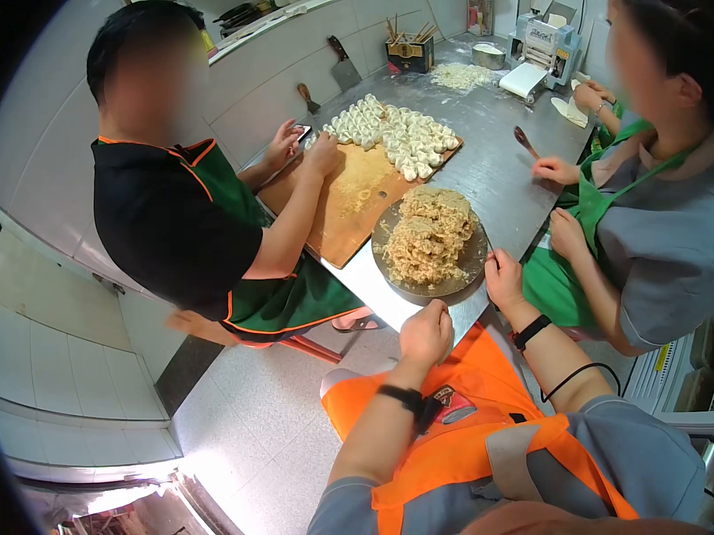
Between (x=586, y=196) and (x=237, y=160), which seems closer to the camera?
(x=586, y=196)

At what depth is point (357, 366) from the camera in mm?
1111

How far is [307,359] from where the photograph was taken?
115.6cm

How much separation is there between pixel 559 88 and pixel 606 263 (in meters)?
0.82

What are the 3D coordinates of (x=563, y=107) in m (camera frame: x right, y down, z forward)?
(0.697, -0.574, 0.624)

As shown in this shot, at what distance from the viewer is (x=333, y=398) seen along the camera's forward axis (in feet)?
2.09

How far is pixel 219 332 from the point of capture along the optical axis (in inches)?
45.92

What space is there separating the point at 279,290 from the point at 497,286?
1.496ft

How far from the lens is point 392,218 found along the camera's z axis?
1.818ft

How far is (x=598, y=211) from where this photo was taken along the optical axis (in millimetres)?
320

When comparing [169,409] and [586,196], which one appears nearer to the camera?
[586,196]

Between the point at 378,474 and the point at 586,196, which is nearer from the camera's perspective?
the point at 378,474

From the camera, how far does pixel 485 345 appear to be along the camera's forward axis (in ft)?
1.74

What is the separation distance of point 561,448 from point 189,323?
1128 millimetres

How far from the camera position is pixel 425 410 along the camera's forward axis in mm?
405

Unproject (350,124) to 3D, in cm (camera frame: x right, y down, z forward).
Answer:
(-2.6, -40.5, 70.2)

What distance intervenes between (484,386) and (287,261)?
1.512ft

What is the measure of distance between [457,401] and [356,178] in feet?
1.81

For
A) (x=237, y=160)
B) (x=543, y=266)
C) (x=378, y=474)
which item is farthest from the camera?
(x=237, y=160)

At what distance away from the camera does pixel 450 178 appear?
2.024 ft

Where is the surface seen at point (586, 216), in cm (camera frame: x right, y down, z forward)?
(43.5, -10.3, 38.3)

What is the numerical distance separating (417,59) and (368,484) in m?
1.17

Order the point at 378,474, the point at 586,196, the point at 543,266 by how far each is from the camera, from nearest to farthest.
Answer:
1. the point at 378,474
2. the point at 586,196
3. the point at 543,266
